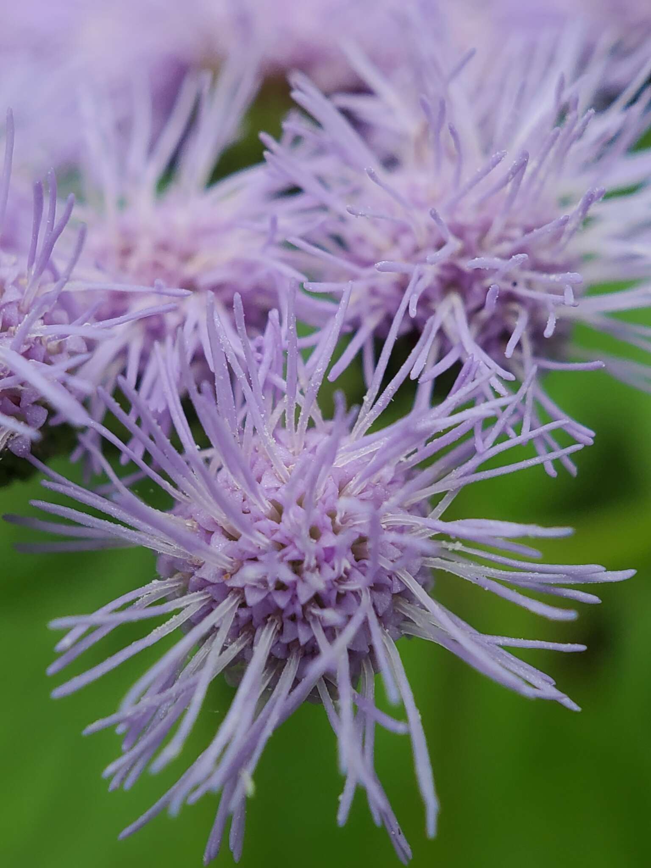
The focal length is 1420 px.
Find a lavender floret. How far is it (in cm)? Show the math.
Position in the image: (300, 561)
Opposite edges: (87, 730), (530, 378)
Size in the image = √((530 - 87)² + (730 - 378)²) = 566 px
Physical size ≈ 1.1 cm
Depth = focal length · physical size / size in the image = 1420 · 1.1 / 566 = 2.8 cm
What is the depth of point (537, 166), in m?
0.032
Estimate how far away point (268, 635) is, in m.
0.028
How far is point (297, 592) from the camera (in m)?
0.027
